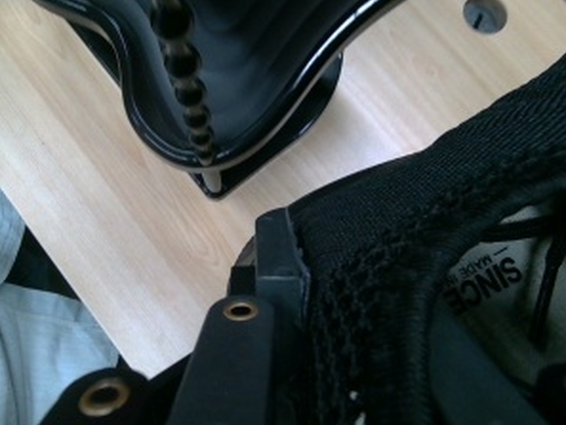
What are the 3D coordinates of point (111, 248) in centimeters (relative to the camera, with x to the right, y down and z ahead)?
(-16.2, 3.4, 38.3)

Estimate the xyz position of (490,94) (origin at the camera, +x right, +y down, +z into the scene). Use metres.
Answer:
(0.216, -0.123, 0.439)

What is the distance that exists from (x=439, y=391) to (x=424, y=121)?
412 millimetres

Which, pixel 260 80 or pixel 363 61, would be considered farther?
pixel 363 61

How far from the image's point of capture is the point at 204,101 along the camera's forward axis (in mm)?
209

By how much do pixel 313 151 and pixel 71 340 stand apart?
0.320m

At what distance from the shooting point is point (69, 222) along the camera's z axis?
1.258ft

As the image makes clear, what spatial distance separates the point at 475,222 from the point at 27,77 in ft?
1.522

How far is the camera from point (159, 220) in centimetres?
39.1

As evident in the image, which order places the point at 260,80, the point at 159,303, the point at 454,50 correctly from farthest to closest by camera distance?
the point at 454,50 → the point at 159,303 → the point at 260,80

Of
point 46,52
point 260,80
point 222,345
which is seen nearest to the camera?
point 222,345

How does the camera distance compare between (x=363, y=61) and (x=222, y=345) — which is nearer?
(x=222, y=345)

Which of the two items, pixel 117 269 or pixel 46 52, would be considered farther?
pixel 46 52

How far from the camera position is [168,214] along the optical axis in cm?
39.3

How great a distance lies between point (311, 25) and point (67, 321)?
15.13 inches

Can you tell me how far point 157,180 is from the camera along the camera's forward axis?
1.305 ft

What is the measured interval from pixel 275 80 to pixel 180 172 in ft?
0.546

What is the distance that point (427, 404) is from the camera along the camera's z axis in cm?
5.4

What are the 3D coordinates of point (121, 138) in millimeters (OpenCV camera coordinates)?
(-160, -73, 402)

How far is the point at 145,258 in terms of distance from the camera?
384mm

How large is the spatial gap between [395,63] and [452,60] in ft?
0.203

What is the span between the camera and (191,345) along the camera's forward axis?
1.228 feet

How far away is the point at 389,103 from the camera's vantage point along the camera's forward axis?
429 millimetres
